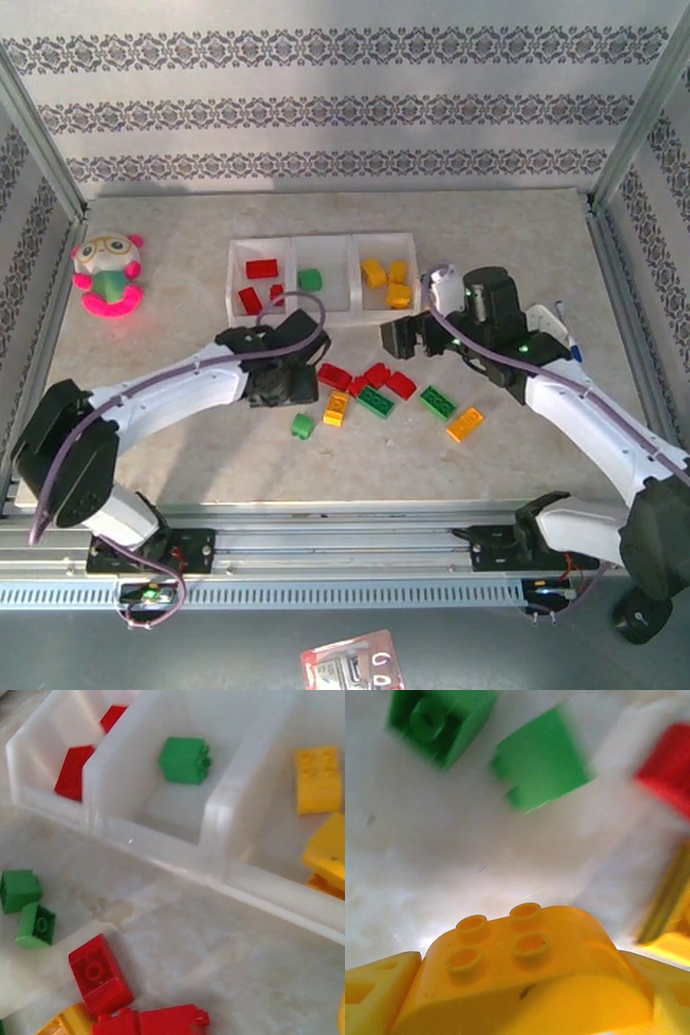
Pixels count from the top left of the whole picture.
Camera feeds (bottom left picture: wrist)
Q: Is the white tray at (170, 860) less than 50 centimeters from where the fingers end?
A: Yes
